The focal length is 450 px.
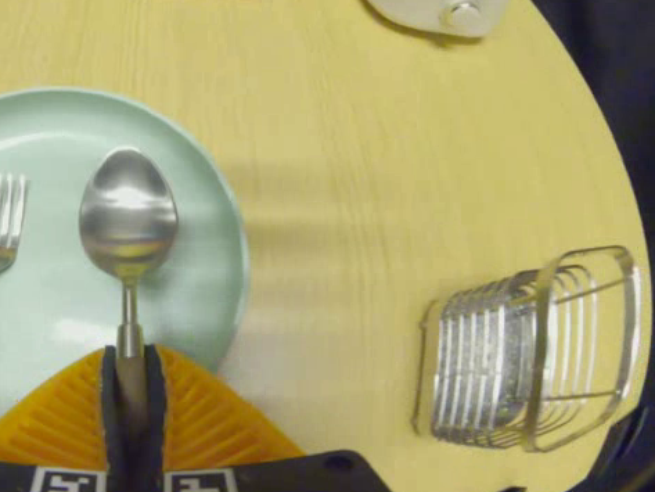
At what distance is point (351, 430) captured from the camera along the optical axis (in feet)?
0.721

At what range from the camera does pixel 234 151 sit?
0.246m

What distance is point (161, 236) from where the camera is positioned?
16.2cm

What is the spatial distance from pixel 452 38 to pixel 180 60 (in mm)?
244

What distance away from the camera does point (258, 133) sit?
255 mm

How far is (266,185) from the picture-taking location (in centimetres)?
24.5

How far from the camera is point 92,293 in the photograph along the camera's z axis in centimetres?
19.4

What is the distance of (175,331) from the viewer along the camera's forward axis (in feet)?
0.655

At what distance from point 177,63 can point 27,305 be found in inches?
7.73

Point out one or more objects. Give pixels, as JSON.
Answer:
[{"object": "wire cutlery holder", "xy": [531, 348]}]

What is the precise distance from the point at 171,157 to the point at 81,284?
0.089 m

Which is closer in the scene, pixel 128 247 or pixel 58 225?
pixel 128 247

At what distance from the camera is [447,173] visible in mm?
290

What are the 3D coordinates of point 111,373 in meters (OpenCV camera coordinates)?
(-0.059, 0.047, 0.118)

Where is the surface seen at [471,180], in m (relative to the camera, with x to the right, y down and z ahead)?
(0.102, -0.043, 0.294)

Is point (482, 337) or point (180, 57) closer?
point (482, 337)

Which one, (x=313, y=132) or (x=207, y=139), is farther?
(x=313, y=132)

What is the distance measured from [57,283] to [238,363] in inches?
3.96
